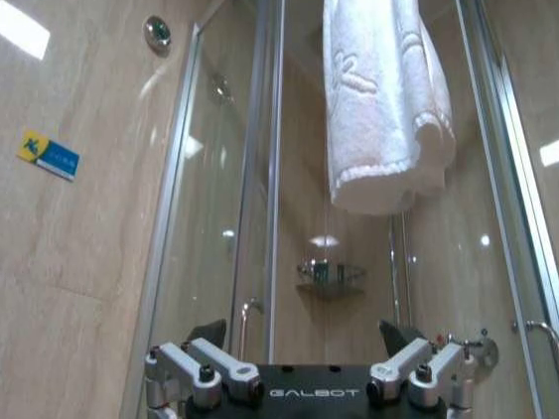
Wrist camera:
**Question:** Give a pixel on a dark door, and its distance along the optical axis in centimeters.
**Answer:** Not in the image.

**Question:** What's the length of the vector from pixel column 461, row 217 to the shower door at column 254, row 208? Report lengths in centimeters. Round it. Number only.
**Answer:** 86

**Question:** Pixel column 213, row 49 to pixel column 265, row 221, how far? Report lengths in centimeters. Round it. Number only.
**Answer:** 73

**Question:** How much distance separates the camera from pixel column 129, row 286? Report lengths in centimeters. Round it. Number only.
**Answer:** 88

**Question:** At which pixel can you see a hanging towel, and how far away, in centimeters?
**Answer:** column 383, row 87, 56 cm

